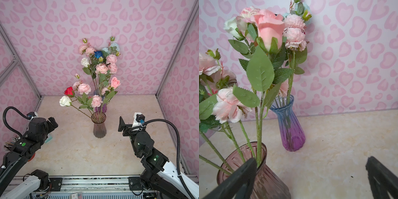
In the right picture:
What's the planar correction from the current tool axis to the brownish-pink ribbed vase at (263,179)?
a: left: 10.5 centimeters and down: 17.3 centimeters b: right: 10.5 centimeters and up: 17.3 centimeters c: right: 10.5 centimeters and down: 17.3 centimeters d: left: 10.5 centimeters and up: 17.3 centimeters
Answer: a: left: 10.5 centimeters and down: 17.3 centimeters
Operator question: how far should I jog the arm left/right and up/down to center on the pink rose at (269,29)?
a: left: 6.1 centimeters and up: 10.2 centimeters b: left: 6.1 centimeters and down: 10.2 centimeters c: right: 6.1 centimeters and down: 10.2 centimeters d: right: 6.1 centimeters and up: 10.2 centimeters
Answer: a: left: 6.1 centimeters and up: 10.2 centimeters
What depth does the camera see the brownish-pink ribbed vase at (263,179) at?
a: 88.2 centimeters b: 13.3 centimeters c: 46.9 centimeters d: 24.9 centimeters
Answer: d: 24.9 centimeters
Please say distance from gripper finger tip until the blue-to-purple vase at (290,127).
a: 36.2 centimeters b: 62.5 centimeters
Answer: a: 36.2 centimeters
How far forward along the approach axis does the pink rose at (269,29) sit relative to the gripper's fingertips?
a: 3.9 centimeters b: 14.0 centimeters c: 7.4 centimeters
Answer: b: 14.0 centimeters
